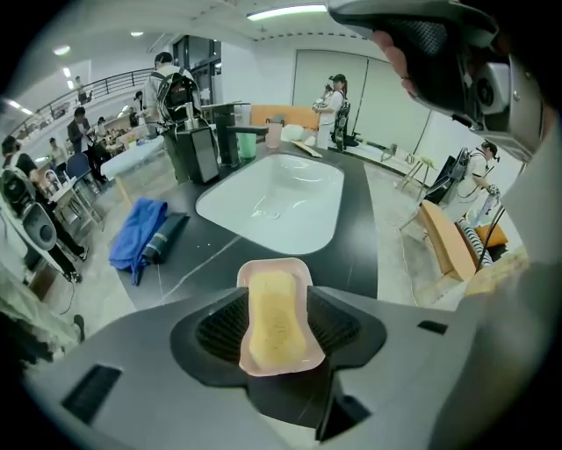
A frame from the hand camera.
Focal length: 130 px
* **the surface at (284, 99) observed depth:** 3.02 metres
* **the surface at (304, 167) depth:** 0.44 metres
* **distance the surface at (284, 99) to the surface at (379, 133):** 2.83 metres
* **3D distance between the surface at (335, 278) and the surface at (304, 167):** 0.38 metres
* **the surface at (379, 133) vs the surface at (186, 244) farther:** The surface at (379, 133)
